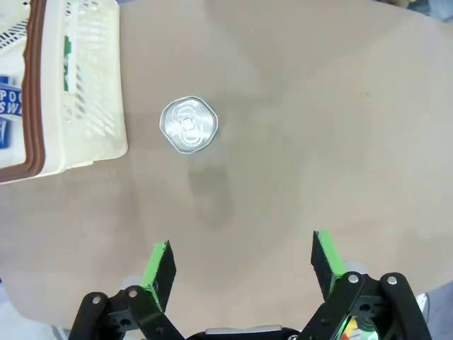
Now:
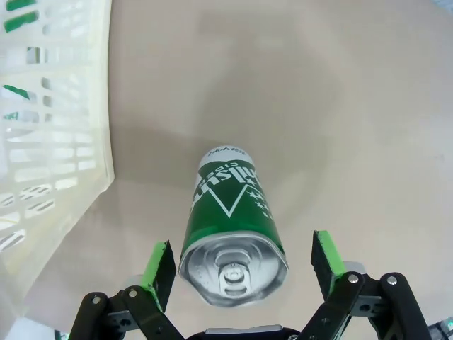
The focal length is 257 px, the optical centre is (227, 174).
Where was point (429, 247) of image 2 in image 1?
[397, 178]
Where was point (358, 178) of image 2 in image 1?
[296, 120]
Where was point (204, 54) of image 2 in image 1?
[176, 61]
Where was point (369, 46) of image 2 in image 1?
[275, 34]
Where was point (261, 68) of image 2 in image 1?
[209, 62]
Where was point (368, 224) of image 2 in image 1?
[320, 157]
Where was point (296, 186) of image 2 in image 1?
[250, 132]
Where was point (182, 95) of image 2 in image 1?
[166, 87]
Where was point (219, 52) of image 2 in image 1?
[184, 58]
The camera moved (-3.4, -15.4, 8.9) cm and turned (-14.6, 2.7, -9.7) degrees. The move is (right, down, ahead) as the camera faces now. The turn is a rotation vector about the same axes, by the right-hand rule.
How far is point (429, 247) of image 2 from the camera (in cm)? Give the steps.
In image 1: (397, 178)
Lens distortion: too large to triangulate
Depth: about 29.4 cm
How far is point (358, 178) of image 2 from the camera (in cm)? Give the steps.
In image 1: (296, 120)
Lens distortion: too large to triangulate
Depth: about 24.4 cm
